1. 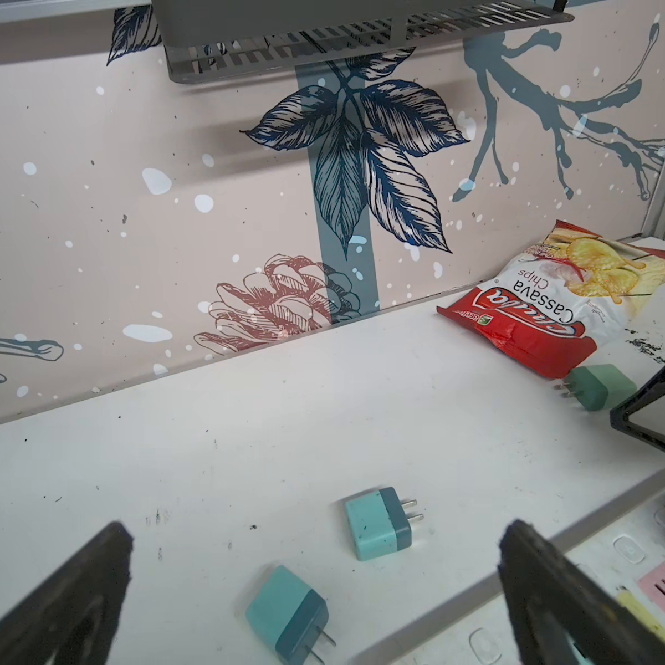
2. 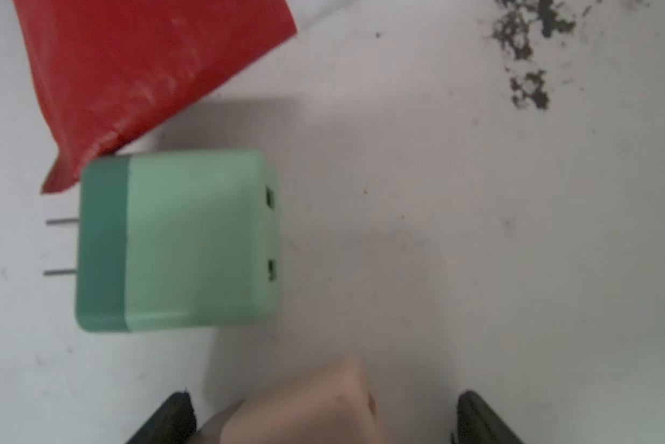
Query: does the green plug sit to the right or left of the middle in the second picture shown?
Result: left
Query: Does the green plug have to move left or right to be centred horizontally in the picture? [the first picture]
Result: left
